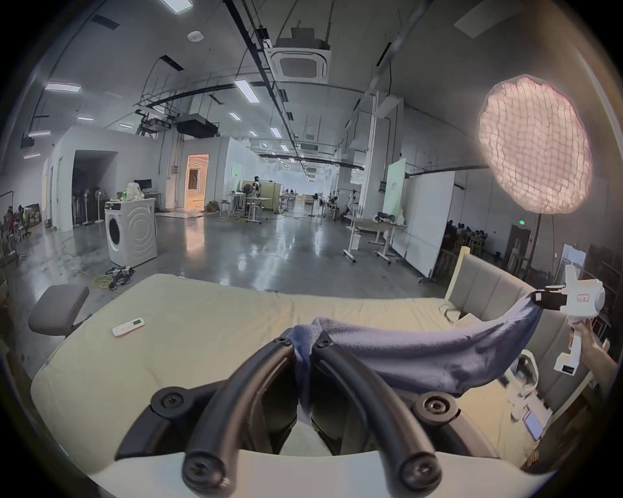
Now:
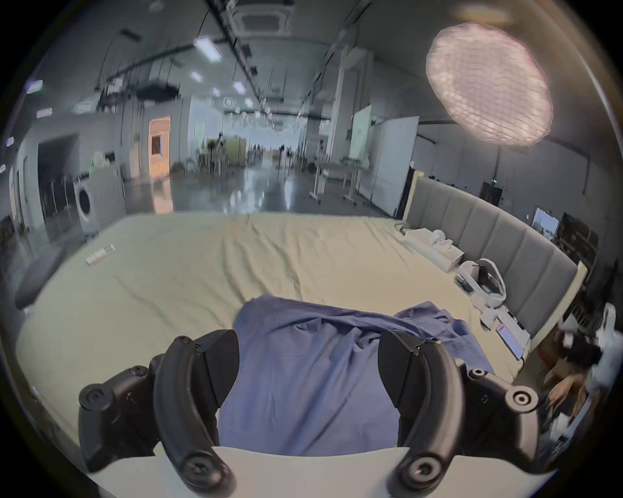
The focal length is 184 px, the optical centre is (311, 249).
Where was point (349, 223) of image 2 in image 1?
[396, 311]
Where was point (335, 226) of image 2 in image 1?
[382, 317]
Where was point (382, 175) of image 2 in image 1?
[417, 233]
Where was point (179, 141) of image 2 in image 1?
[216, 180]
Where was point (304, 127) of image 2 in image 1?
[337, 174]
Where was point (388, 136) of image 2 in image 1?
[423, 191]
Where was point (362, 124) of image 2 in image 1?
[396, 178]
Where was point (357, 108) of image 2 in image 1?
[390, 159]
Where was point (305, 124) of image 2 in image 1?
[337, 171]
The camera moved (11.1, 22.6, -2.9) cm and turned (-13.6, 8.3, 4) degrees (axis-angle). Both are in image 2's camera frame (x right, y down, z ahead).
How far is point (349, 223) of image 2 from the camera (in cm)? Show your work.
In image 1: (396, 311)
Lens distortion: too large to triangulate
Estimated depth ≈ 101.6 cm
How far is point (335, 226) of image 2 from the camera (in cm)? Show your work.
In image 1: (382, 317)
Lens distortion: too large to triangulate
Estimated depth ≈ 94.6 cm
